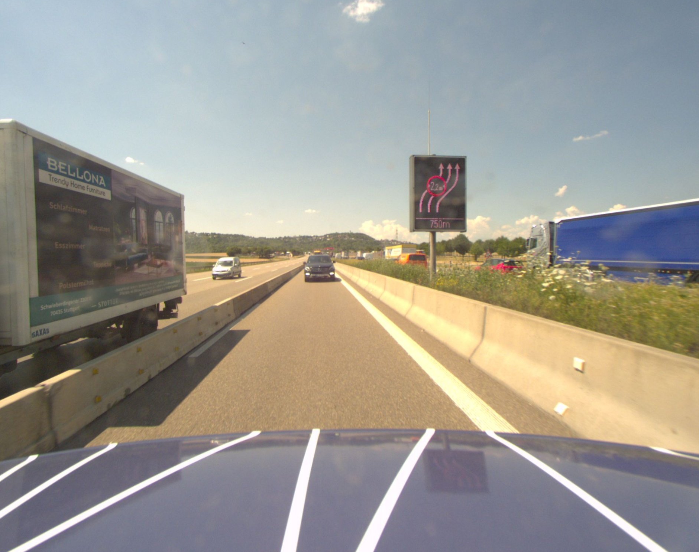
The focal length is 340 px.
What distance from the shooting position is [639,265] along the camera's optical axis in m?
16.6

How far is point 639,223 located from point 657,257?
1763 millimetres

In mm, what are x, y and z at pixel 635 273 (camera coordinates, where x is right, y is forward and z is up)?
(13235, 17332, 168)

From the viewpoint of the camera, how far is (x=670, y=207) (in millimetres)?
15329

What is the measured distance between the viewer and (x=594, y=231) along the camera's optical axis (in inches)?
751

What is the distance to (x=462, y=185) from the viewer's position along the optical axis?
36.9 feet

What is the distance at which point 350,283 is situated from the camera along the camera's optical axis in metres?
20.2

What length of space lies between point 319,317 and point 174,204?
4.65 m

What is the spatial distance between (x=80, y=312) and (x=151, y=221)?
7.68ft

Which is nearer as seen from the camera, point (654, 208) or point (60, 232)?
point (60, 232)

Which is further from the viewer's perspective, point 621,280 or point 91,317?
point 621,280

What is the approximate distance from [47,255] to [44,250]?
0.06 m

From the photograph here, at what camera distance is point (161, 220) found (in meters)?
6.11

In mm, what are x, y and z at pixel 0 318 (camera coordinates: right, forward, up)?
(-3410, 2982, -415)

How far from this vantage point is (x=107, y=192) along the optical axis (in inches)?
175

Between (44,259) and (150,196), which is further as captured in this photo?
(150,196)

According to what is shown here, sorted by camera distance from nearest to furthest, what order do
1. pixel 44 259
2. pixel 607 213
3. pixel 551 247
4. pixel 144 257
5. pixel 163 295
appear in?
pixel 44 259 < pixel 144 257 < pixel 163 295 < pixel 607 213 < pixel 551 247

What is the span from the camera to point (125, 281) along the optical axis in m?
4.86

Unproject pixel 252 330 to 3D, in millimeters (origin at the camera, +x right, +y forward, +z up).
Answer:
(-2312, 7813, -1283)

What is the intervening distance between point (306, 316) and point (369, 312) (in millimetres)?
1870

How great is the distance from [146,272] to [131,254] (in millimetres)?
547

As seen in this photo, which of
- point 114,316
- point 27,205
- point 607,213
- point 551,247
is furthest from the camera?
point 551,247

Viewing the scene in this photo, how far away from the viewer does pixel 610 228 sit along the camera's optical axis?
18077mm
